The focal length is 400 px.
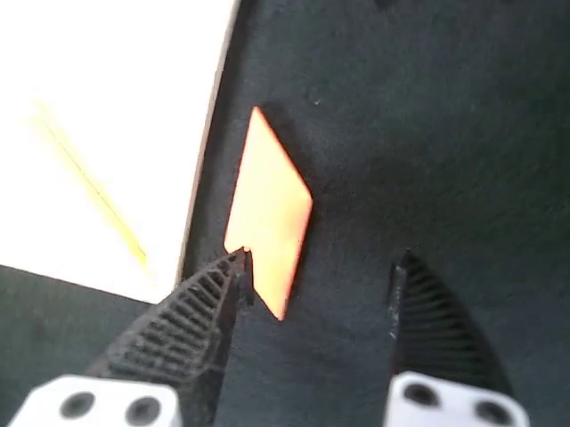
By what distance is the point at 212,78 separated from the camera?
0.420 feet

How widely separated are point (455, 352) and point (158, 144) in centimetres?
10.6

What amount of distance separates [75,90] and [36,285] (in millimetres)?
79

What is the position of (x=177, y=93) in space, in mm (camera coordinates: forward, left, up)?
(131, 33, 37)

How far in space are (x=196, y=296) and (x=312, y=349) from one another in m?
0.073

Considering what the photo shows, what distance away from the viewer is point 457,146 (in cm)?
13.4

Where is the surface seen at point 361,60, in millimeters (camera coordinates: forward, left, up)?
(127, -26, 46)

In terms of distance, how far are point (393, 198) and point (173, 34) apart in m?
0.090

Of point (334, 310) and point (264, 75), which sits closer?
point (264, 75)

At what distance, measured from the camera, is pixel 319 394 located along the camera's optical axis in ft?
0.552

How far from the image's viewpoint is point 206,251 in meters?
0.151

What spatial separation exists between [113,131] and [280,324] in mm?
94

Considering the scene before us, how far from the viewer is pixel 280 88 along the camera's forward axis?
13.1cm

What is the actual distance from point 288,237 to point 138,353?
0.069 m

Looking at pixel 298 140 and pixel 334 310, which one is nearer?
pixel 298 140

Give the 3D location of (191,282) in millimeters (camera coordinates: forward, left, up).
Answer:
(111, 24, -21)

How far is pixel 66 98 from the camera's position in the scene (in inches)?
5.28

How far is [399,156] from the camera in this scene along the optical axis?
0.136m

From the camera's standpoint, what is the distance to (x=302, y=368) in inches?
6.49

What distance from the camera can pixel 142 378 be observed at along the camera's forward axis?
0.268 ft

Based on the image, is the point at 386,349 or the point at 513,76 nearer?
the point at 513,76
